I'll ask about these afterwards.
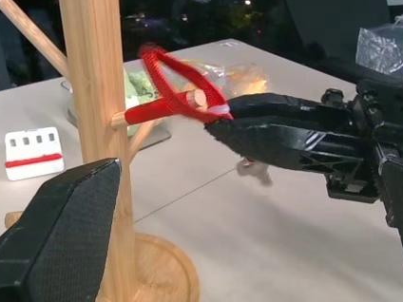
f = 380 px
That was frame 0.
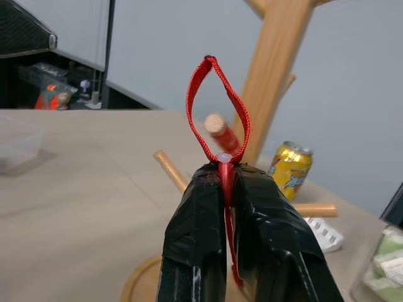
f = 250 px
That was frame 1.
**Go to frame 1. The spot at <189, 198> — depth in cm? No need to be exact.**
About 7 cm

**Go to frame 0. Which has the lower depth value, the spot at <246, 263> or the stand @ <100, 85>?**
The stand @ <100, 85>

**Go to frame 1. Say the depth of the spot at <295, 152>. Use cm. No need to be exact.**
About 43 cm

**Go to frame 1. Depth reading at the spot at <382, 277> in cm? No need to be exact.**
About 27 cm

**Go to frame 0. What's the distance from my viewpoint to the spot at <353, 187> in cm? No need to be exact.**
About 18 cm

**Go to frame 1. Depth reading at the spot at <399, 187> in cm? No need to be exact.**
About 64 cm

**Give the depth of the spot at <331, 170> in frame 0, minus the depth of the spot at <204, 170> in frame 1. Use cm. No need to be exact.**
9 cm

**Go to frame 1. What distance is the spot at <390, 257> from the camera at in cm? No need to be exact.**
About 28 cm

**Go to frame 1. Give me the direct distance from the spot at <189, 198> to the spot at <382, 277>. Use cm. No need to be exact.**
About 32 cm

